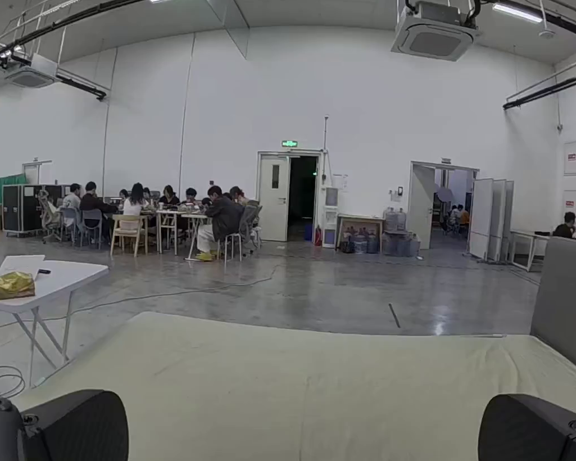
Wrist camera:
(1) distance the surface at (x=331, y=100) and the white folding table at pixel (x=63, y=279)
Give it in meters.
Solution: 6.90
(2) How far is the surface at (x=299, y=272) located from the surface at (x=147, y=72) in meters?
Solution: 6.69
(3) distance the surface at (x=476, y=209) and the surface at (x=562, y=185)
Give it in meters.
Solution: 2.77
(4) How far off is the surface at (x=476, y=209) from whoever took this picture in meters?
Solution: 6.41
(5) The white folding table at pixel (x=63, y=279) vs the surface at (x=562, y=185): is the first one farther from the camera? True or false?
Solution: False.
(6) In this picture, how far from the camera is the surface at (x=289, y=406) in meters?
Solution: 0.81
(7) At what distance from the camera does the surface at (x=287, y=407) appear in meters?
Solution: 0.81
